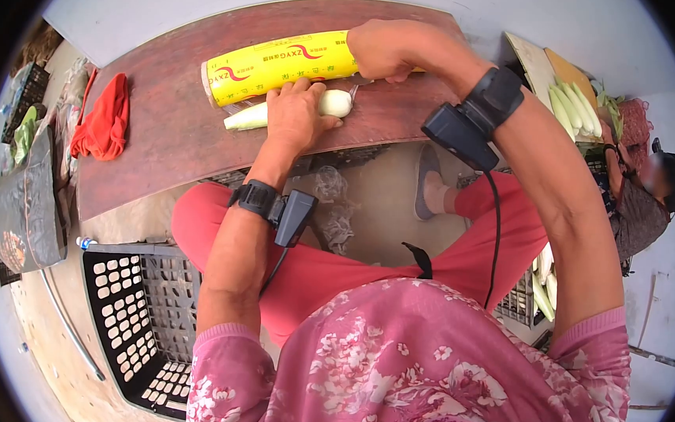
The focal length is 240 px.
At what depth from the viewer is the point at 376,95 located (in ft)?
1.334

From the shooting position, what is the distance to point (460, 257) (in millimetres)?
367

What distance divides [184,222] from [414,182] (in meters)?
0.621

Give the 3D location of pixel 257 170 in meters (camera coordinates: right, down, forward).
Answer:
(-0.098, -0.050, 0.281)

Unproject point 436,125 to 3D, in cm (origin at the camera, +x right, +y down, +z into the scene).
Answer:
(8.0, -7.1, 17.8)

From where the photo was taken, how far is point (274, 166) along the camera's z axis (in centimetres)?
28.1

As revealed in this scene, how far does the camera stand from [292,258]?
34.3cm

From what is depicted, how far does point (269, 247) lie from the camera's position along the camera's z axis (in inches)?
11.19

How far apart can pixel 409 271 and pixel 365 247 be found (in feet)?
1.007

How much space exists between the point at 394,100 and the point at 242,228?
34.7cm

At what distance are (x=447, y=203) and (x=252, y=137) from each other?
495mm

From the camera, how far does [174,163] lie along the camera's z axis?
345 millimetres

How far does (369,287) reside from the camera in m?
0.325

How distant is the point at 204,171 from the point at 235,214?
6.18 inches

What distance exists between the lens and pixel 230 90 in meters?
0.304

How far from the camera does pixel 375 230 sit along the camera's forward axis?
0.687 m

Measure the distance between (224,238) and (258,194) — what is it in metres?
0.062

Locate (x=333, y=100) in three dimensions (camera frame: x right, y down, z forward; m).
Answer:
(-0.006, -0.170, 0.346)
